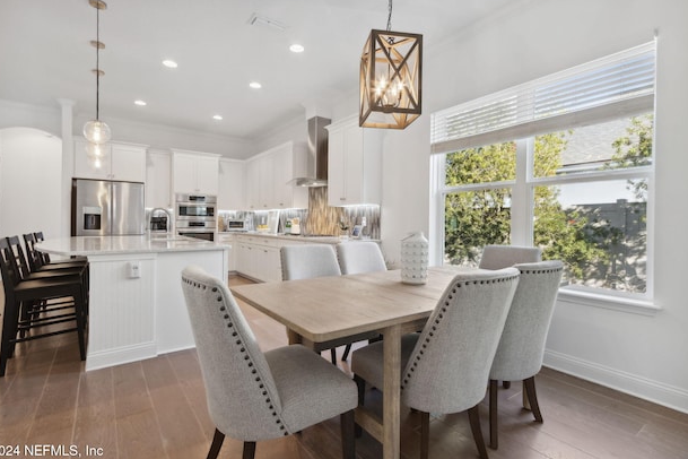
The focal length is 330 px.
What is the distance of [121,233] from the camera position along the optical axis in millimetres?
5626

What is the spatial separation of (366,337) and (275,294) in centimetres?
73

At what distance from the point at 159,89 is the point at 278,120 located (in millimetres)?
1983

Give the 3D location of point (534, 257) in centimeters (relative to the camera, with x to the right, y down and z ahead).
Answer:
(137, 20, 238)

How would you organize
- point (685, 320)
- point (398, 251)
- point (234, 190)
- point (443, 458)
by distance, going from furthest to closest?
point (234, 190), point (398, 251), point (685, 320), point (443, 458)

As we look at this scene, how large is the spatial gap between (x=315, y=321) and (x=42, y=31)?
420 cm

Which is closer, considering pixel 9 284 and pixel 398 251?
pixel 9 284

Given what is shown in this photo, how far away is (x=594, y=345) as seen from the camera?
240 centimetres

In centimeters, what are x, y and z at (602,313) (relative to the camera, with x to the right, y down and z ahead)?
(185, 60, 237)

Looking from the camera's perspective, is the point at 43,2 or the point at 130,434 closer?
the point at 130,434

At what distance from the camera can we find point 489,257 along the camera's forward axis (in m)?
2.66

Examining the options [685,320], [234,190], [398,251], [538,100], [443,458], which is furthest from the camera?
[234,190]

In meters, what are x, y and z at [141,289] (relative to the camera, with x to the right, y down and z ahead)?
(-1.64, 0.49, 2.62)

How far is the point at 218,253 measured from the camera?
3.04 meters

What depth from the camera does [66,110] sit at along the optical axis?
5175 millimetres

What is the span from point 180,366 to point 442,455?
2002 mm

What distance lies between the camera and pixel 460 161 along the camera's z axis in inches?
136

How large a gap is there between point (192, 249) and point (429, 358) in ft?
7.52

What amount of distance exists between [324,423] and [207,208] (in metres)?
5.62

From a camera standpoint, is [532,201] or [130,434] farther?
[532,201]

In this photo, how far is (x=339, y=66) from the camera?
3926 millimetres

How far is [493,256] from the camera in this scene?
2.64 metres

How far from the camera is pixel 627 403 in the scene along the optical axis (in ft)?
6.95
